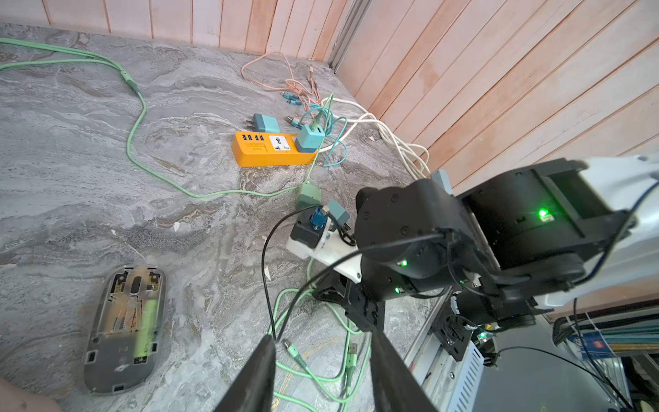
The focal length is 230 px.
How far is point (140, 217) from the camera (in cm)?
28.5
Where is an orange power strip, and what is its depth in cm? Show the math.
Location: (259, 149)
Endpoints: (273, 133), (273, 165)
Apparent size = 165 - 133 = 32 px
Physical size ~ 5.6 cm
Distance = focal length * physical size / apparent size = 230 * 5.6 / 32 = 40.2 cm
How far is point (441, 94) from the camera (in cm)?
65.3
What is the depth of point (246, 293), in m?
0.30
